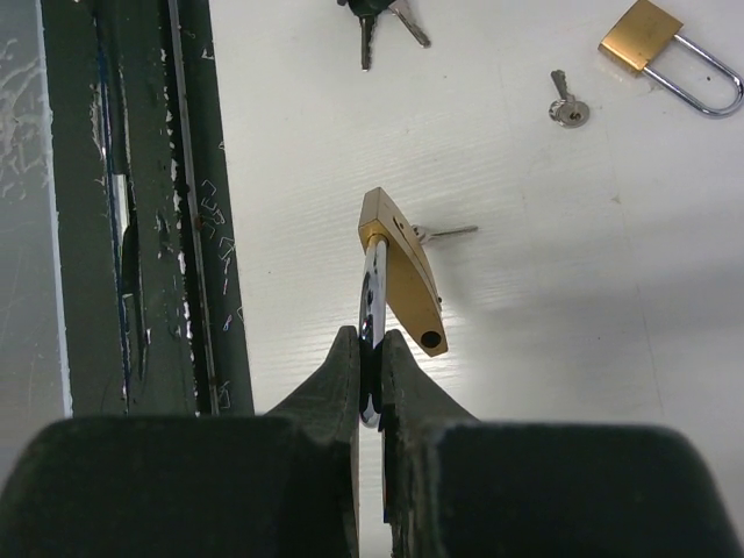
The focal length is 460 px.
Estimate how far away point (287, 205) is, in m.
0.303
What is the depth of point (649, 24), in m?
0.227
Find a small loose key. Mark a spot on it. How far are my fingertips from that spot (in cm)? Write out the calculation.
Where the fingertips would meet: at (374, 341), depth ≈ 14.9 cm
Small loose key: at (569, 107), depth ≈ 24.5 cm
Ahead = object depth - fingertip depth = 24.5 - 14.9 = 9.6 cm
Right of the fingertips ≈ 10.5 cm
Down from the fingertips ≈ -11.5 cm
Straight-line distance = sqrt(ahead^2 + right^2 + down^2) = sqrt(9.6^2 + 10.5^2 + (-11.5)^2) = 18.3 cm
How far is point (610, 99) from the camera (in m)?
0.242
